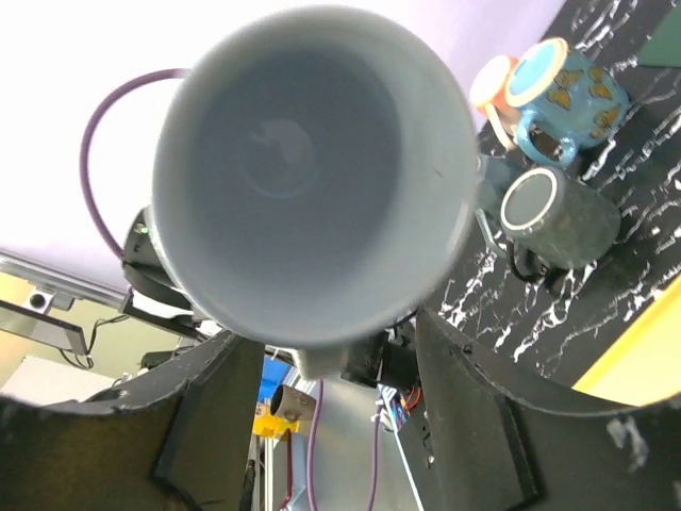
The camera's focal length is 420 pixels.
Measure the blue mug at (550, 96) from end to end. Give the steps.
Real size ≈ 13.4 cm
Edges: (518, 64), (598, 144)
Size in pixels = √((598 − 518)² + (144 − 64)²) = 113 px
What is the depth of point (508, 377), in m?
0.083
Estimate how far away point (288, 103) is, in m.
0.105
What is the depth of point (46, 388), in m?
2.179
